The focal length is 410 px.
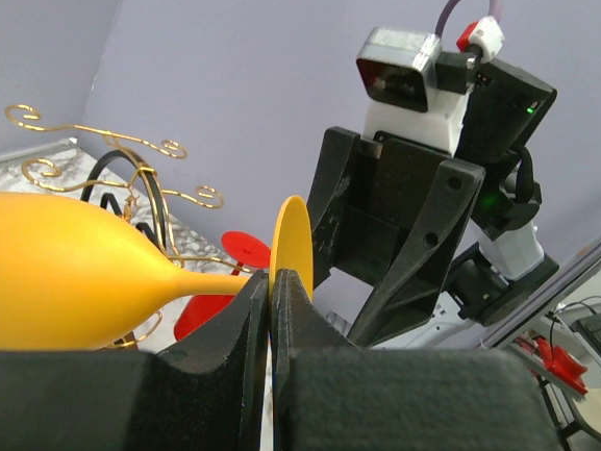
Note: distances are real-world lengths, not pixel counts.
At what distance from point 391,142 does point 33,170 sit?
0.823m

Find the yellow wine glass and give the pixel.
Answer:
(50, 275)

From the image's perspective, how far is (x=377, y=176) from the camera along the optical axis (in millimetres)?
255

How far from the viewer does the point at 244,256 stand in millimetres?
501

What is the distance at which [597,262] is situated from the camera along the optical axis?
0.728 metres

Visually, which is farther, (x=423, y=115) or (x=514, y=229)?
(x=514, y=229)

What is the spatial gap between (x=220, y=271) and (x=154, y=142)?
334 mm

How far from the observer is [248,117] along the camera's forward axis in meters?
0.842

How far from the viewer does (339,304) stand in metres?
0.958

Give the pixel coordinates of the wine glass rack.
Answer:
(113, 170)

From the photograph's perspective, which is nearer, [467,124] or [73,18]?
[467,124]

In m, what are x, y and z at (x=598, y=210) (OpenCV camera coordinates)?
(0.531, -0.026, 0.729)

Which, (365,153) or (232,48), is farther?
(232,48)

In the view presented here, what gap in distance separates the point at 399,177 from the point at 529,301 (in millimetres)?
685

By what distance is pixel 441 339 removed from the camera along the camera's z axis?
0.579 m

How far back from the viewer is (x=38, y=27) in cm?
69.7

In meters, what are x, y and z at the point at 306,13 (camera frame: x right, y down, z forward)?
(0.011, -0.383, 0.733)

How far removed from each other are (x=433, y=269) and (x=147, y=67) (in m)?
0.827

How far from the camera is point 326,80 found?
2.521 feet
